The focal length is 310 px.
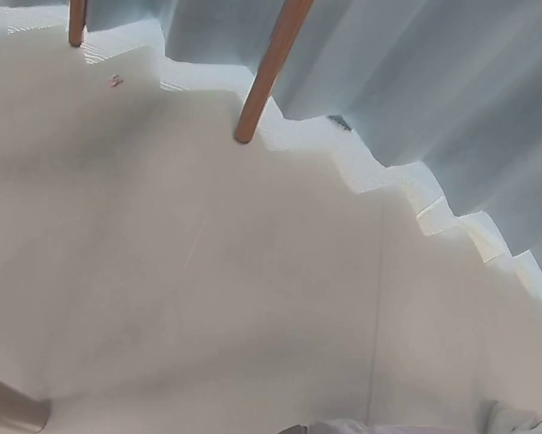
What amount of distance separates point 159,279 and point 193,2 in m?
0.382

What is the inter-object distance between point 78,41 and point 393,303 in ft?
2.202

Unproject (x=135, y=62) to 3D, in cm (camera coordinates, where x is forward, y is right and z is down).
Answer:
(50.1, -23.4, -27.1)

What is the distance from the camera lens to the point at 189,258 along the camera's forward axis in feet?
1.123

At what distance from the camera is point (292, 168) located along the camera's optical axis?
0.506 metres

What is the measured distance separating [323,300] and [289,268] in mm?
61

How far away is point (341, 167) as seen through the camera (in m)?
0.561

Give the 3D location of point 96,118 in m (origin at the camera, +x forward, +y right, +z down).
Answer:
(0.403, -0.243, -0.143)

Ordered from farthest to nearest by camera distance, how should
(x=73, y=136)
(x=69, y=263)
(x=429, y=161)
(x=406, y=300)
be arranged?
(x=429, y=161), (x=406, y=300), (x=73, y=136), (x=69, y=263)

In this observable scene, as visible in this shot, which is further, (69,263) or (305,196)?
(305,196)

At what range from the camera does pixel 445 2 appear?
33.2cm

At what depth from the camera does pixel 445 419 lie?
0.341 meters

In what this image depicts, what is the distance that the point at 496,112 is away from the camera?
1.401 feet

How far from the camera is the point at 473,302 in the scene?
514 millimetres

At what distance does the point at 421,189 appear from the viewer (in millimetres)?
567

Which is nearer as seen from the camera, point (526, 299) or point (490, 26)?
point (490, 26)

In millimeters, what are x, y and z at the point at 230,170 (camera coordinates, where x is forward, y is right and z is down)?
(447, -58, -66)

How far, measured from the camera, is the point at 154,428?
22.2 cm

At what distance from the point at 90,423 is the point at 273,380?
0.602 feet

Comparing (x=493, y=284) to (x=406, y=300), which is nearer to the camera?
(x=406, y=300)

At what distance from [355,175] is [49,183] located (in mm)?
477

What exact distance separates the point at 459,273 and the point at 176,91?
2.030ft

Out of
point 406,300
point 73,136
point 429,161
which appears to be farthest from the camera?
point 429,161
